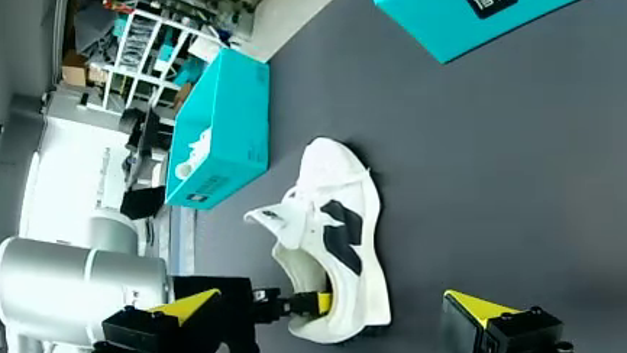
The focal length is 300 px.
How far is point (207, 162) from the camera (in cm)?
58.1
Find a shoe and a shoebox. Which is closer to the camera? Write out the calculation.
Shoe: at (322, 226), depth ≈ 36.3 cm
Shoebox: at (229, 103), depth ≈ 61.7 cm
Comparison: 36.3 < 61.7
Answer: shoe
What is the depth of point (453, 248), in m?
0.321
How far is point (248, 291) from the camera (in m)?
0.276
